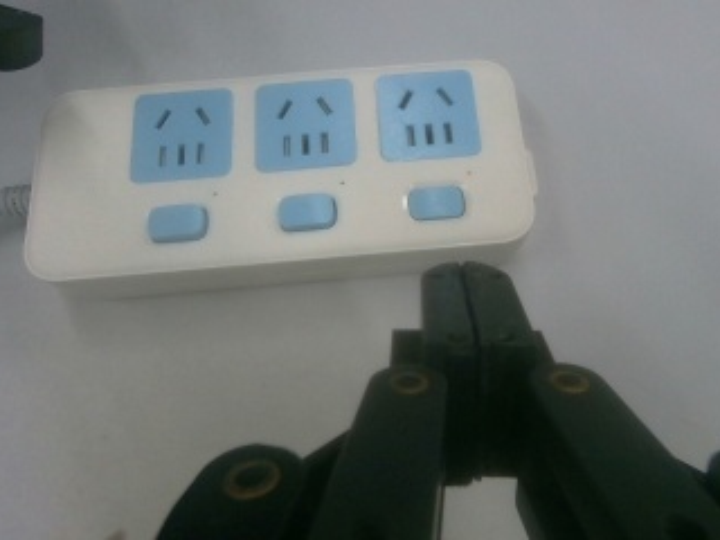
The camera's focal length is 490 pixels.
### Please check if the power strip located at 280,169's width goes beyond 1 in. Reply YES or NO.
YES.

### how long is the power strip located at 280,169 actually, not in the image
(in inches)
6.5

